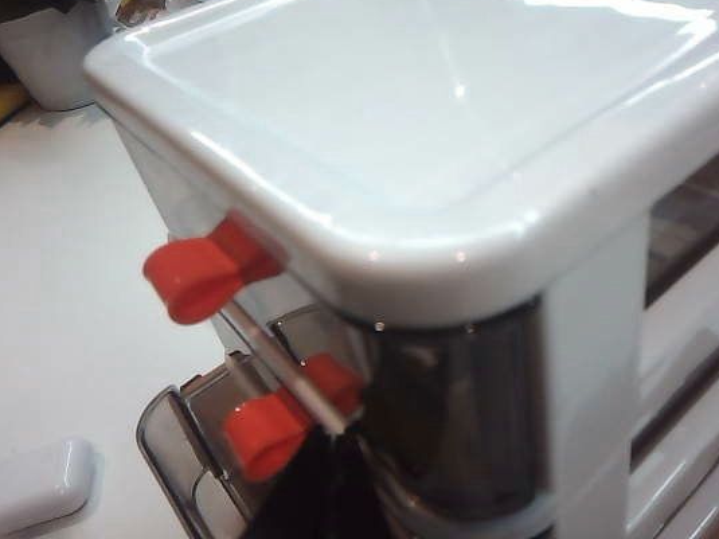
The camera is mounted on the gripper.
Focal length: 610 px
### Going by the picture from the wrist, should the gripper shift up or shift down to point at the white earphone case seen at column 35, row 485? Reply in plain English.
To aim directly at the white earphone case seen at column 35, row 485, the end effector must shift, in its own camera frame, down.

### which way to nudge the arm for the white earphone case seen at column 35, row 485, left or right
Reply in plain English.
Aligning the TCP with the white earphone case seen at column 35, row 485 requires a shift to the left.

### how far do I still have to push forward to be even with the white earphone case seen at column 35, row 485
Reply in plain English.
The approach-axis offset between the TCP and the white earphone case seen at column 35, row 485 is 13.5 centimeters.

